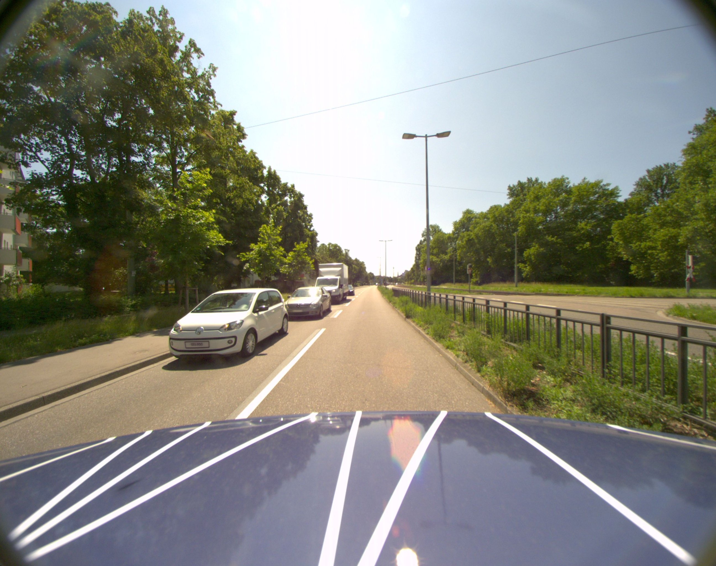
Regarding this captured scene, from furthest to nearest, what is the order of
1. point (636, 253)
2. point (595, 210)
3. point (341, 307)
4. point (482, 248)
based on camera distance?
point (482, 248) > point (595, 210) > point (636, 253) > point (341, 307)

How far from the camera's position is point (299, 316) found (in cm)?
1071

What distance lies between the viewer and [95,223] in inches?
416

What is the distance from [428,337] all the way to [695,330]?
9.78 m

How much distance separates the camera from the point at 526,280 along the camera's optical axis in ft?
183

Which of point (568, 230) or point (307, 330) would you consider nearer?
point (307, 330)

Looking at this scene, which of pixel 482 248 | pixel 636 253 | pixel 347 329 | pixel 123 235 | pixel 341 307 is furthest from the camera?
pixel 482 248

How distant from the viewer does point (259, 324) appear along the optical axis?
19.9 ft

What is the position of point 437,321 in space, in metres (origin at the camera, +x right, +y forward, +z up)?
(2.25, 7.21, -1.02)

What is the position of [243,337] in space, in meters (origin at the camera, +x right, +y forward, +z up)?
(-2.40, 5.20, -1.07)

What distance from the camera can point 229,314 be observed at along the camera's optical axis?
685 cm

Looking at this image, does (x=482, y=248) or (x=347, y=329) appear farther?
(x=482, y=248)

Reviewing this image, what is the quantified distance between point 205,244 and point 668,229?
50951mm

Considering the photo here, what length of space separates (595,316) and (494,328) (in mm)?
9862

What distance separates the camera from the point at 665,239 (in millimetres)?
31807

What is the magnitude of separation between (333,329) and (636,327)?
10.7m

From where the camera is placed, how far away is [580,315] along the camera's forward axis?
12.0 m

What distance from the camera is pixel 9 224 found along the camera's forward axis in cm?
1932

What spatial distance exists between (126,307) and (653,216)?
5676cm

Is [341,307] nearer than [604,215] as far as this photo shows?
Yes

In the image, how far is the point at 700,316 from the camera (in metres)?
9.34

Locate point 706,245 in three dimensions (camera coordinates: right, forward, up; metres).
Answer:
(45.87, 33.25, 5.35)

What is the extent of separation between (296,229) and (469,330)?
33.2 metres
